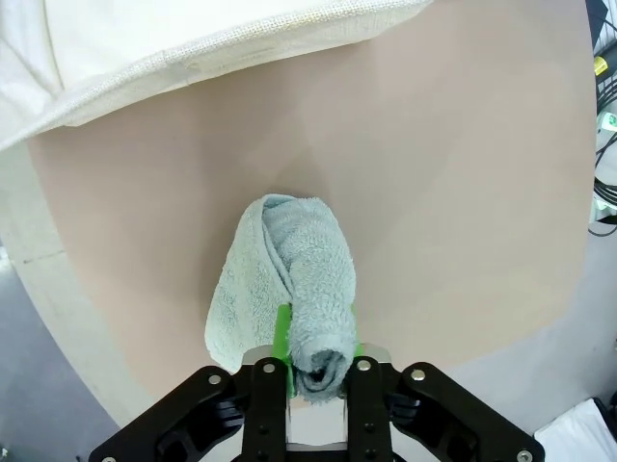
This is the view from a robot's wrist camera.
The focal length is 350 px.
[request] Is the point at [543, 347] in front of the point at [407, 75], as seen from the camera?
a: No
b: Yes
[reply] a: No
[request] Tell me the distance between the camera and the point at [58, 61].
a: 38.5 cm
b: 71.4 cm
c: 132.4 cm
d: 20.8 cm
[reply] d: 20.8 cm
[request] What depth does the camera see the point at [275, 141] at?
a: 9.1 cm
b: 15.7 cm
c: 5.3 cm
d: 27.0 cm
[reply] d: 27.0 cm
[request] What is the direct line distance between the point at [586, 86] and the point at [407, 75]?
a: 13.9 cm
b: 4.9 cm
c: 23.4 cm
d: 8.2 cm
[reply] c: 23.4 cm
[request] I want to know how far the point at [358, 204] is from the point at [58, 61].
a: 29.0 cm
b: 13.2 cm
[reply] a: 29.0 cm
